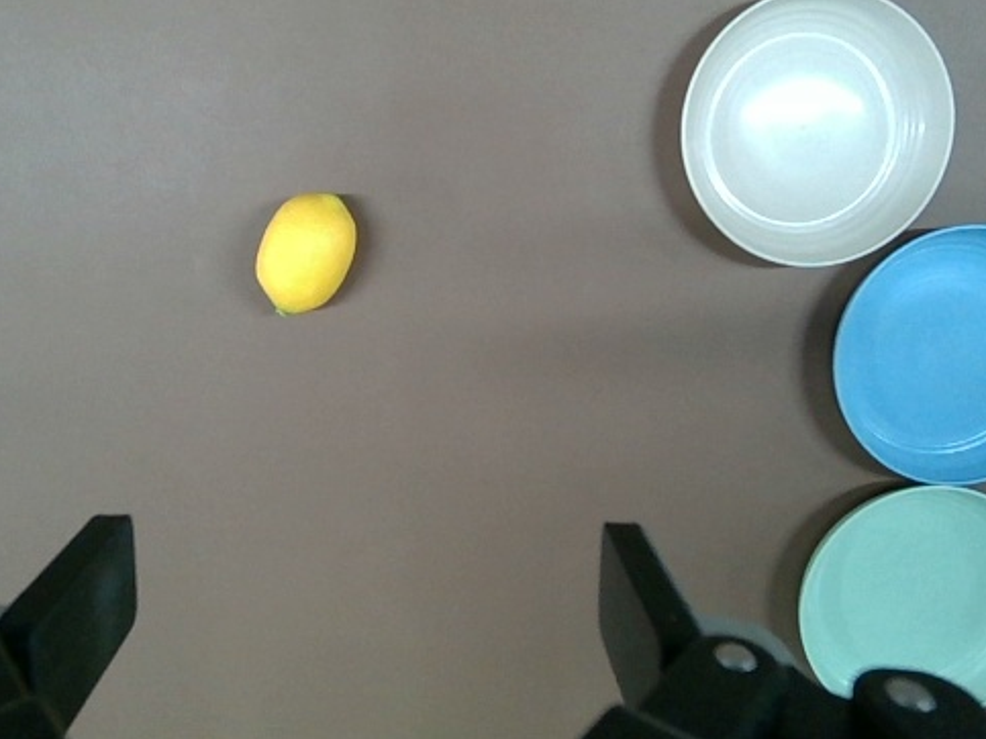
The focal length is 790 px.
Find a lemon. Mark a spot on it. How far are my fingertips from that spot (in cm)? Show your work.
Where the fingertips would meet: at (369, 561), depth ≈ 16.4 cm
Lemon: at (307, 252), depth ≈ 52.8 cm
Forward = object depth − fingertip depth = 52.8 − 16.4 = 36.4 cm
Right of the fingertips ≈ -6.4 cm
Down from the fingertips ≈ -6.9 cm
Distance = √(forward² + right² + down²) = √(36.4² + (-6.4)² + (-6.9)²) = 37.6 cm
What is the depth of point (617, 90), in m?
0.575
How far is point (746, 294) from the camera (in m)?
0.596
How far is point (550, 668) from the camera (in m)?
0.627
